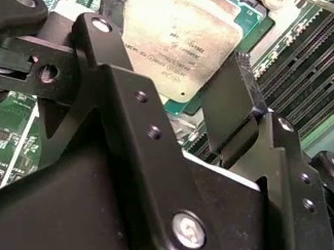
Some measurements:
Along the viewing direction, how far away is the cpu at column 182, row 31? No need to be exact. Reply in plain English.
Along the camera's viewing axis, the cpu at column 182, row 31 is 0.14 meters out.

Need depth of point column 84, row 224 from the camera. No need to be exact. Reply in plain English.
Seen from the camera, point column 84, row 224 lies at a depth of 0.07 meters.

Range to point column 146, row 29? No need to be exact. Reply in plain English.
The distance from the camera to point column 146, row 29 comes out to 0.14 meters.

delta depth point column 16, row 79 vs point column 69, row 196? No need to be exact. Reply in plain English.
How much farther point column 16, row 79 is than point column 69, row 196 from the camera: 0.04 meters.

Tell me the distance from the viewpoint to point column 301, row 196. No need to be exact. Reply in plain English.
Relative to the camera, point column 301, row 196 sits at a depth of 0.10 meters.

camera to point column 296, row 50 distance pls
No need to be exact. Reply in plain English.
Point column 296, row 50 lies at roughly 0.16 meters from the camera.

